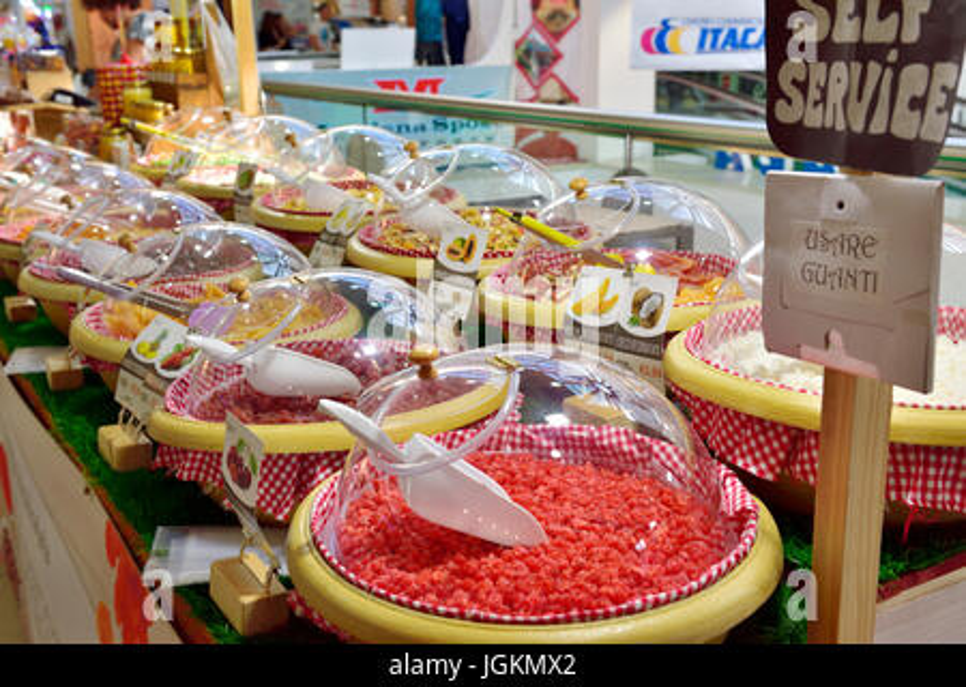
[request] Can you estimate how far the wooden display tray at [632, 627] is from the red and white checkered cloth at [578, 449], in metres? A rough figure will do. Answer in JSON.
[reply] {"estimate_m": 0.3}
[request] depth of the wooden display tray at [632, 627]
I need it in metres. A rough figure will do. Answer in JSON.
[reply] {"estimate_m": 1.2}
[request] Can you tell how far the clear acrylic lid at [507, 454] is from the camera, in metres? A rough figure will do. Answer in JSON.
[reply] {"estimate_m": 1.5}
